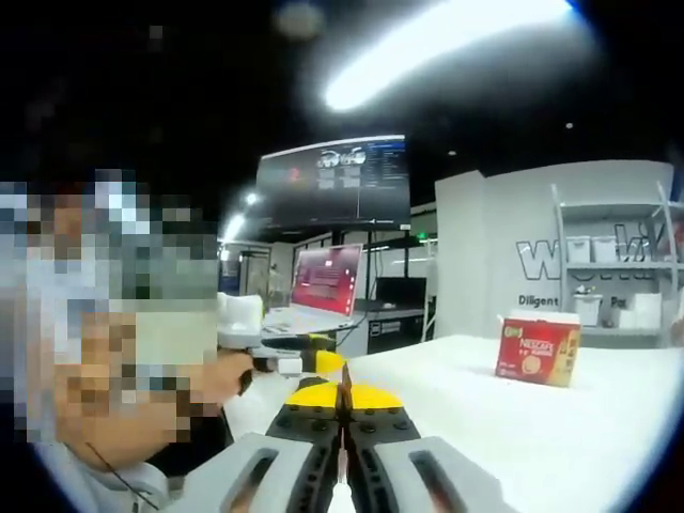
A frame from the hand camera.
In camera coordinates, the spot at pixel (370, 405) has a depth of 0.08 m.
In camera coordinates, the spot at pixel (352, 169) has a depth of 0.71 m.
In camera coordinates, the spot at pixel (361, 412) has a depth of 0.08 m.
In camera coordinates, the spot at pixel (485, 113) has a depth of 1.39 m.
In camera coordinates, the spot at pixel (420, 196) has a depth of 3.25 m.
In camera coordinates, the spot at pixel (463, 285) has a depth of 2.46 m.
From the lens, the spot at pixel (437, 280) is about 2.72 m away.
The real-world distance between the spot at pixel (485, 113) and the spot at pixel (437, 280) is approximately 2.08 m.
